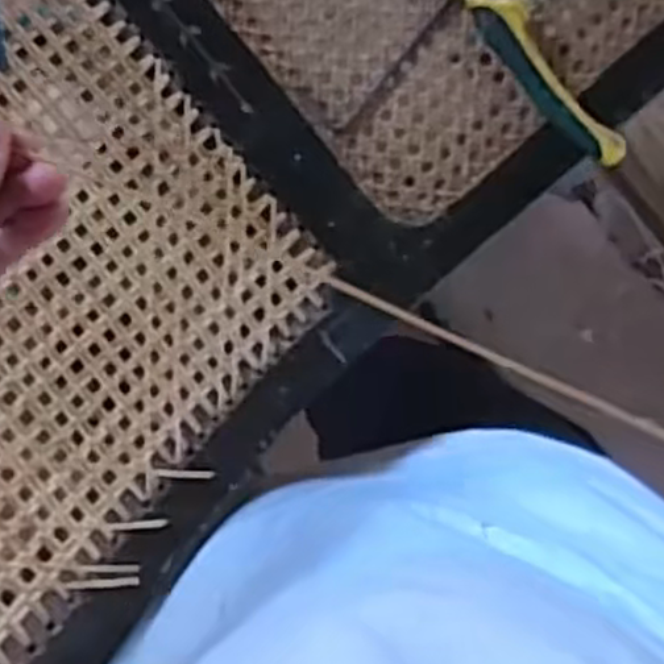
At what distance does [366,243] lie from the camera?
0.55 m

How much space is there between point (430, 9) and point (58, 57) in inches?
8.18

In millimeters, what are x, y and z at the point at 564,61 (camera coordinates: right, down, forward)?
(128, -153, 555)

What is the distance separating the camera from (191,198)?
0.52 metres

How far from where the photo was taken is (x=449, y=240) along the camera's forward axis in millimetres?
563

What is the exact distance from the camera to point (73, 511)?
1.508 ft

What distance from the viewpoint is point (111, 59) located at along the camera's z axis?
497 millimetres

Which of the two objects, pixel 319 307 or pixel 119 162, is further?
pixel 319 307

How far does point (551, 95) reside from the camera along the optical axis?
0.54m

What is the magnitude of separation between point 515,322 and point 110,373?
37.21 inches

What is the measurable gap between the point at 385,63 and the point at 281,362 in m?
0.18

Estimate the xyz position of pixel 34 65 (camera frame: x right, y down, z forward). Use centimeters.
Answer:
(-15.4, -13.8, 47.4)

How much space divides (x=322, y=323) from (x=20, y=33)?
0.23 meters

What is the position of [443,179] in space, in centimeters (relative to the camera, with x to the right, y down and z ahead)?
(6.1, -8.7, 55.5)

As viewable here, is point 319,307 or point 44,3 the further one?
point 319,307

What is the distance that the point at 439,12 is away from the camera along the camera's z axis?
53.8 centimetres

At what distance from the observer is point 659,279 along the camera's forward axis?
140.9 centimetres

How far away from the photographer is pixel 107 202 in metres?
0.49

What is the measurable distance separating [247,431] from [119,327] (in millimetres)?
93

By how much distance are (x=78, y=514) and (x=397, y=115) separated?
27.4 cm
